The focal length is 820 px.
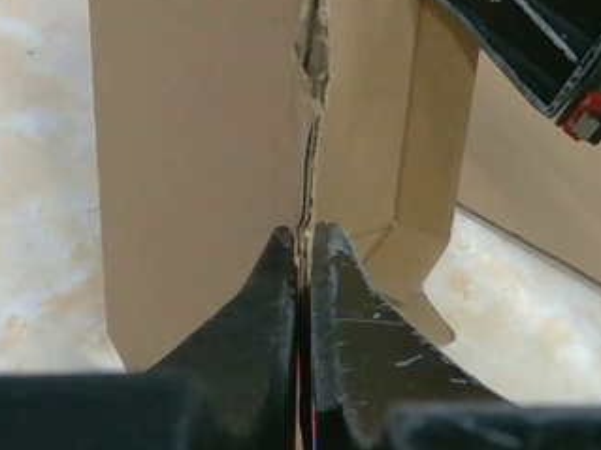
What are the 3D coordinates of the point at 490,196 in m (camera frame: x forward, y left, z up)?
(0.413, -0.097, 0.015)

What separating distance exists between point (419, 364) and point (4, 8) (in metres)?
0.366

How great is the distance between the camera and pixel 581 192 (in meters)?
0.433

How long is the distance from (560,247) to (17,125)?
0.871 ft

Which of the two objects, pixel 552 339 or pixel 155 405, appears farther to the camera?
pixel 552 339

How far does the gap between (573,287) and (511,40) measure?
0.494ft

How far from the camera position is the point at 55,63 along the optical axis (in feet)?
1.260

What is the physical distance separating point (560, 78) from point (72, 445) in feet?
0.916

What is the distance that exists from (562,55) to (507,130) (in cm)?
16.2

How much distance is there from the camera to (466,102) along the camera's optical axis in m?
0.343

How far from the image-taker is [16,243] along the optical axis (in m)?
0.330

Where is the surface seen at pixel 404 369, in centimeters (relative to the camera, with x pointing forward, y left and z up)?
(8.6, -1.1, -1.5)

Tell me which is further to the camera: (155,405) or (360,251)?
(360,251)

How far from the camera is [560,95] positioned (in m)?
0.281

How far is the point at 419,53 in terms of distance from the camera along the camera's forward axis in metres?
0.336

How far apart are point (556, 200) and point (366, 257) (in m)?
0.121

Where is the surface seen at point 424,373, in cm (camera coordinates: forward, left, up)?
(8.6, -1.3, -1.5)

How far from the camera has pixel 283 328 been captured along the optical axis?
99 millimetres

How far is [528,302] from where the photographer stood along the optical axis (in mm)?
385

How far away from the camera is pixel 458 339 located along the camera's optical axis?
36.3 centimetres
